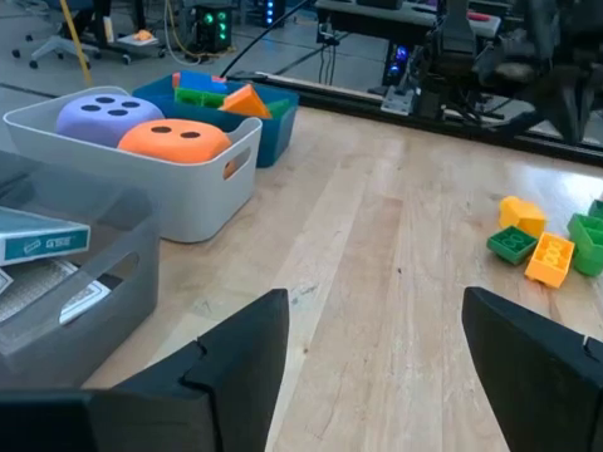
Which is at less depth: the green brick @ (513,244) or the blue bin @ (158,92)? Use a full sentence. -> Comparing the green brick @ (513,244) with the blue bin @ (158,92), the nearer to the camera is the green brick.
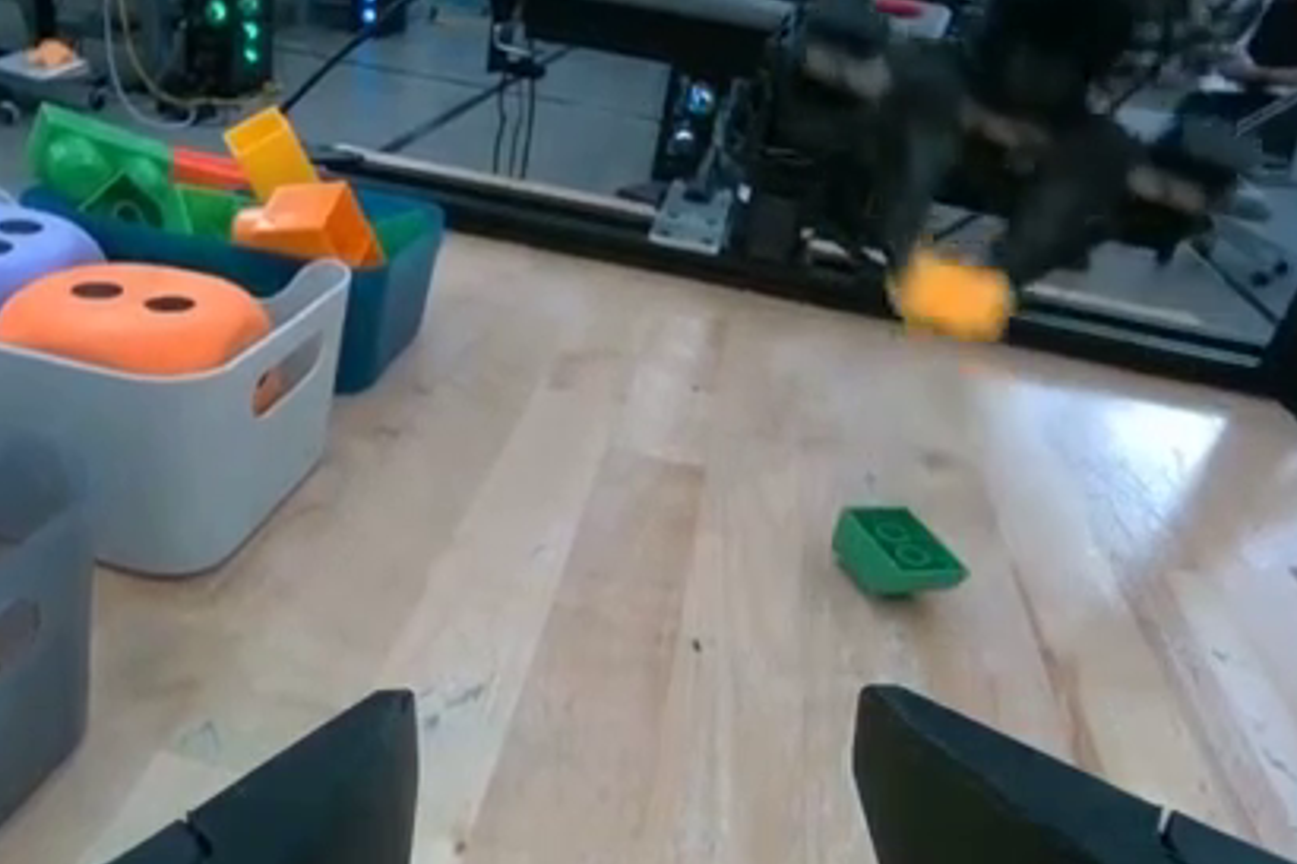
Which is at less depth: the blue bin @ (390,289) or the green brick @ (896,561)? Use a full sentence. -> Comparing the blue bin @ (390,289) with the green brick @ (896,561), the nearer to the camera is the green brick.
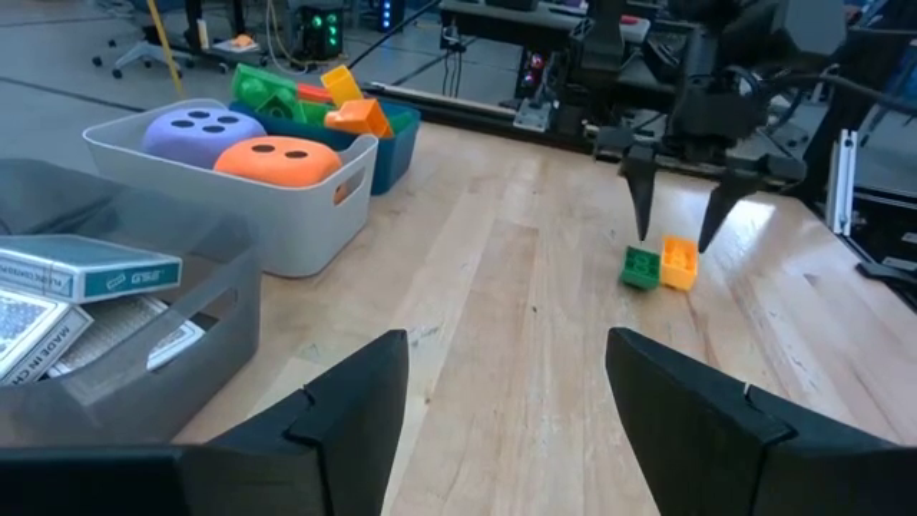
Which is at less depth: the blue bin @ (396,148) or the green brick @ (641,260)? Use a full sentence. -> Comparing the blue bin @ (396,148) with the green brick @ (641,260), the nearer to the camera is the green brick.
